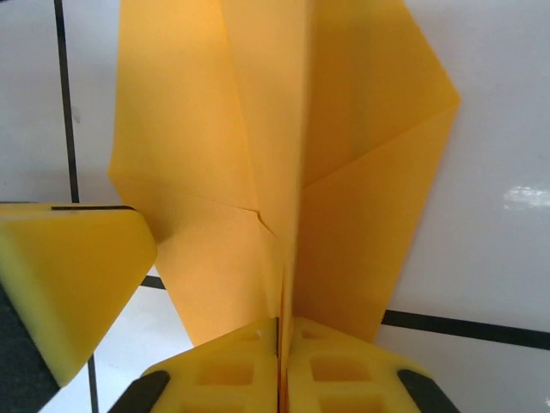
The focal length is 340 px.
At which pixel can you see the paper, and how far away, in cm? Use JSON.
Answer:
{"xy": [207, 129], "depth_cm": 9.4}

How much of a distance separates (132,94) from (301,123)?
5.5 centimetres

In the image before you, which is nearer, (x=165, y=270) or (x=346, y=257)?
(x=346, y=257)

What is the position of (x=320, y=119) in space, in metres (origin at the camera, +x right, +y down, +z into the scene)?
(0.011, -0.022, 0.082)

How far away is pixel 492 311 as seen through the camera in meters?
0.07

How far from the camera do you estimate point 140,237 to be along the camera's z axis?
9.2cm

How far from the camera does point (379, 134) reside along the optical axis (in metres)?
0.08

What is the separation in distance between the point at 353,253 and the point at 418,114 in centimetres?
3.5

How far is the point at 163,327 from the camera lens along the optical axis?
11.3 centimetres

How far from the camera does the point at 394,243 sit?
80 mm

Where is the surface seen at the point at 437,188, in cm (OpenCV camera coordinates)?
(3.7, -0.5, 7.6)

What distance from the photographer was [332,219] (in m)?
0.08

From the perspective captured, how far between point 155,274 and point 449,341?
0.09 m

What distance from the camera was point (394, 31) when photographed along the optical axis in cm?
7.4

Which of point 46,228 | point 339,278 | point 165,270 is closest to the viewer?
point 46,228

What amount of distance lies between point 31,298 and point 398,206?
0.08 metres

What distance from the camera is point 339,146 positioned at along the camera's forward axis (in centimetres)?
8.1
